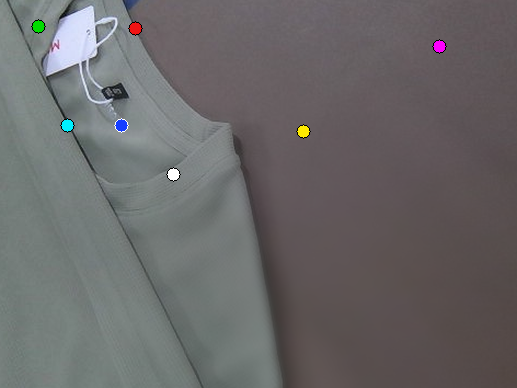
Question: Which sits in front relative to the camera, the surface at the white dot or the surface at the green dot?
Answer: surface at the white dot

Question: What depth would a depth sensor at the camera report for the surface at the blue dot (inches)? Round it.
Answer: 13

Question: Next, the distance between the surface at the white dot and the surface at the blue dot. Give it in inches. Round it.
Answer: 2

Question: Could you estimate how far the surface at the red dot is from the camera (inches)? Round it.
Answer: 14

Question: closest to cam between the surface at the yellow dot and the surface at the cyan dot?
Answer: surface at the yellow dot

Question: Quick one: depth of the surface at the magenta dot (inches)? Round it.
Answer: 11

